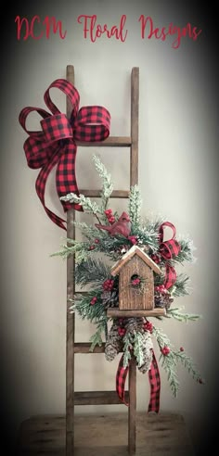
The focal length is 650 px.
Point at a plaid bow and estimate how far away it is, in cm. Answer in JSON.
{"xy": [61, 142], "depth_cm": 205.8}
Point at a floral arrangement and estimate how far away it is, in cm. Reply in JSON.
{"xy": [106, 285], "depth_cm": 190.6}
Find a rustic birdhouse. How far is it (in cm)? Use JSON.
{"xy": [136, 281], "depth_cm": 184.0}
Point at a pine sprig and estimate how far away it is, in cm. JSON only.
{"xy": [104, 182], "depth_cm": 199.4}
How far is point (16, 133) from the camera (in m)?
2.190
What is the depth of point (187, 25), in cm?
219.2
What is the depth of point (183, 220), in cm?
224.3
